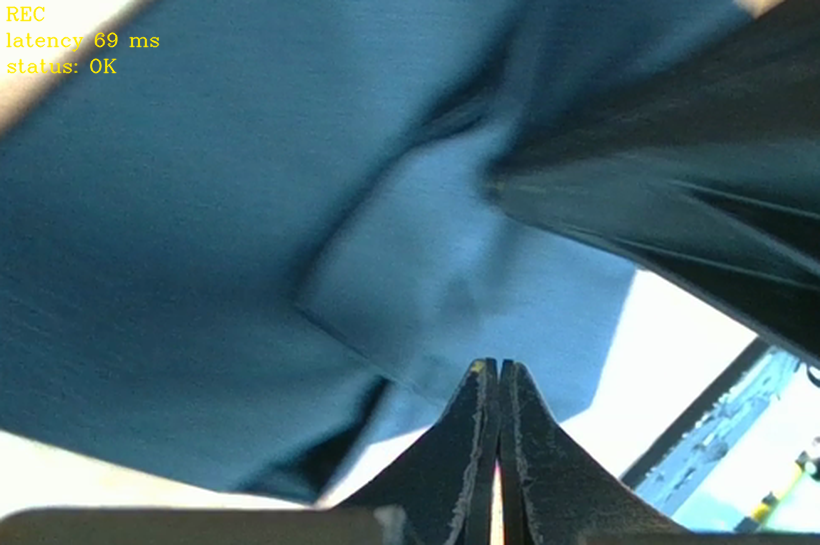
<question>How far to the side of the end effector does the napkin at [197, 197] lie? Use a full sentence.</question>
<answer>The arm's lateral step to align the jaws with the napkin at [197, 197] is 1.6 in to the left.</answer>
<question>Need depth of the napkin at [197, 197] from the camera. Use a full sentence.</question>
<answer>Looking through the camera, the napkin at [197, 197] is about 3.9 in away.</answer>
